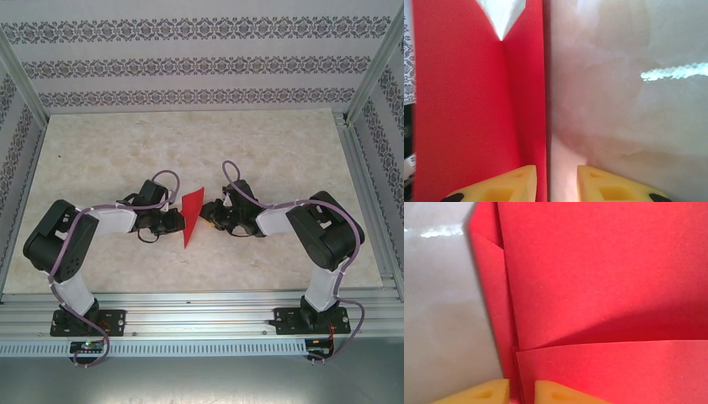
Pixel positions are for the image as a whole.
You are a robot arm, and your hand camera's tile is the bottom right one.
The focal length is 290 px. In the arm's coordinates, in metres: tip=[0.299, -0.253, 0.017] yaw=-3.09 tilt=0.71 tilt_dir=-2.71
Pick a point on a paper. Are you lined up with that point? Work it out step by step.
Paper: at (621, 254)
Where the gripper would land if it went straight down: (522, 393)
Offset right in the image ≈ 0.029 m
Offset up in the image ≈ 0.044 m
Image right, in the arm's axes = (cos(yaw), sin(yaw)) = (cos(-3.09), sin(-3.09)) = (-0.999, -0.052)
Image up, in the arm's axes = (-sin(yaw), cos(yaw)) = (0.052, -0.999)
Move = offset right * image right + offset up * image up = 0.029 * (-0.999, -0.052) + 0.044 * (0.052, -0.999) = (-0.027, -0.045) m
Target = tip + move = (0.299, -0.253) + (-0.027, -0.045) = (0.272, -0.298) m
Length of the move = sqrt((-0.027)^2 + (-0.045)^2) = 0.052 m
Lined up (within 0.02 m)? 0.052 >= 0.02, so no
